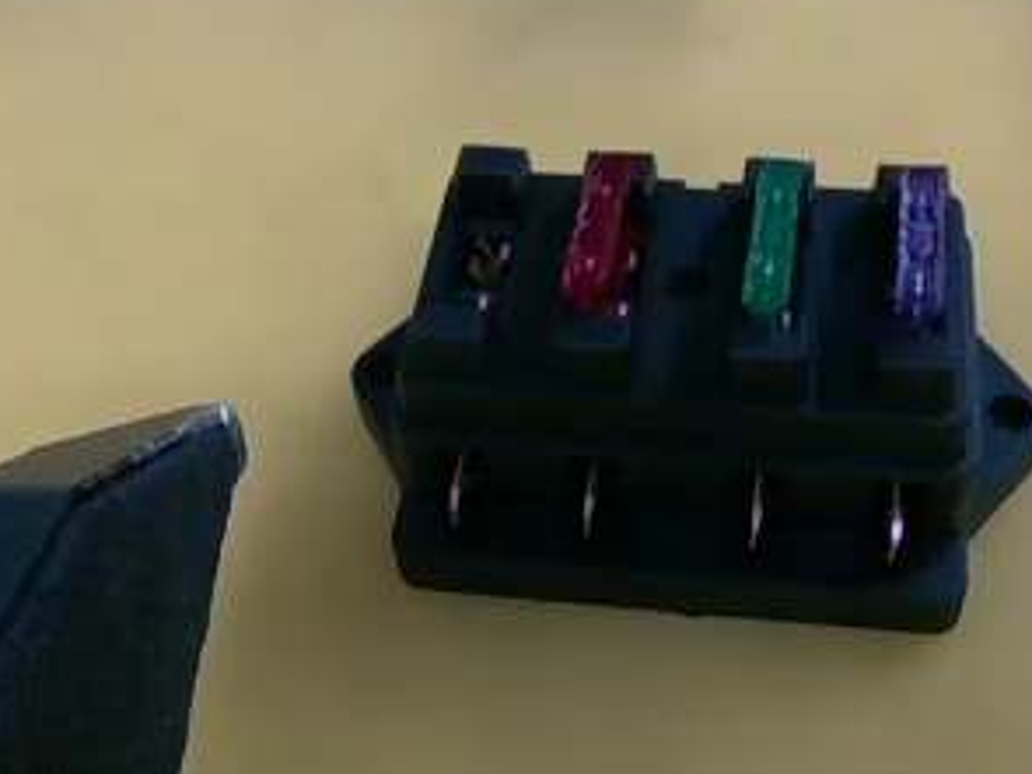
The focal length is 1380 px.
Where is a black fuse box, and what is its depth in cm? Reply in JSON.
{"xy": [690, 408], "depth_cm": 13.6}
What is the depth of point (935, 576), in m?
0.142
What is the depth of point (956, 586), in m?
0.142
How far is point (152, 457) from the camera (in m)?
0.086
